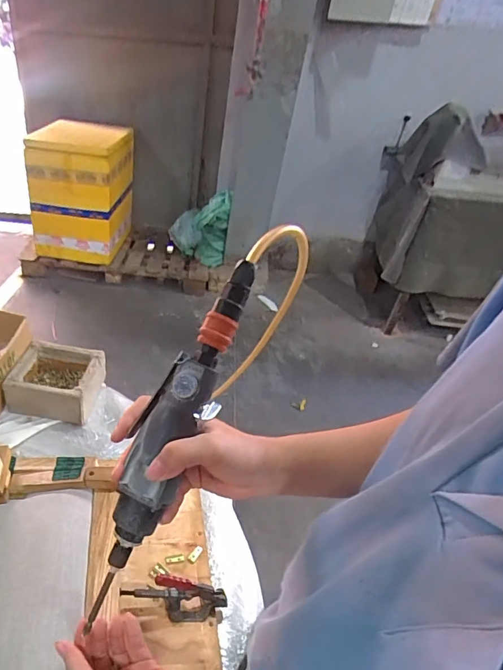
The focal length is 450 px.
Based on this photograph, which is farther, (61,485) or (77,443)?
(77,443)

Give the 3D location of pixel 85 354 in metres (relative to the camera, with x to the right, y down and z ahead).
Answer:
(-0.369, 0.050, 0.955)

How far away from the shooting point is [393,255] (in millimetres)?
2707

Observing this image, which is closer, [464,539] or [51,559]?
[464,539]

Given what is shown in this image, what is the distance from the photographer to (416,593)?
0.727 ft

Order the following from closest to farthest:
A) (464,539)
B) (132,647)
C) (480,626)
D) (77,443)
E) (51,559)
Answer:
(480,626), (464,539), (132,647), (51,559), (77,443)

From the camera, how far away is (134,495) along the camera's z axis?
1.158ft

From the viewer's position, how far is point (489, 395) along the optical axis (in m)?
0.25

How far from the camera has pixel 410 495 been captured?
0.825 feet

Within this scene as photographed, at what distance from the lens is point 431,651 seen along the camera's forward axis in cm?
18.7

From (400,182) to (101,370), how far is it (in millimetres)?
2269

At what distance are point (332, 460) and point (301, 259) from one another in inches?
8.04

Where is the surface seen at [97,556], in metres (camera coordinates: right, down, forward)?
(-0.223, 0.322, 0.569)

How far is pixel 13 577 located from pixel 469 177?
2719mm

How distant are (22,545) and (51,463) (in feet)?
0.55

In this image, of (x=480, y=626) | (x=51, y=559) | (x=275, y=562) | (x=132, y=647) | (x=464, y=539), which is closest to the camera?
(x=480, y=626)

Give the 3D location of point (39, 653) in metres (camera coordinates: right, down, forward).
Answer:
(-0.246, 0.372, 0.418)

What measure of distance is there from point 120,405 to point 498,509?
32.66 inches

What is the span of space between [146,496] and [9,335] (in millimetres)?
779

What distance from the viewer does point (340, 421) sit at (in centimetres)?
230.8

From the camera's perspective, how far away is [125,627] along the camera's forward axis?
39.0 centimetres

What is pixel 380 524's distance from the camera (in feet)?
0.88
